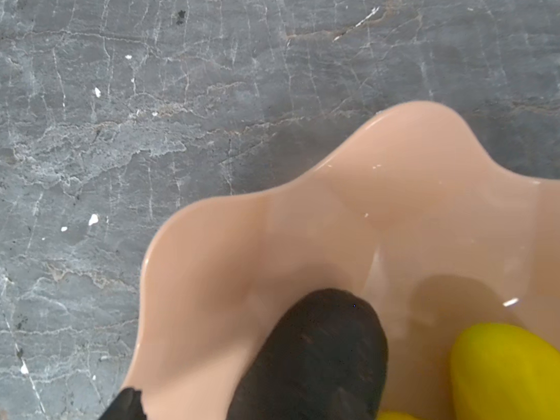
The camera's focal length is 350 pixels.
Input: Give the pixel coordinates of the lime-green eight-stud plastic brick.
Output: I don't see a lime-green eight-stud plastic brick.
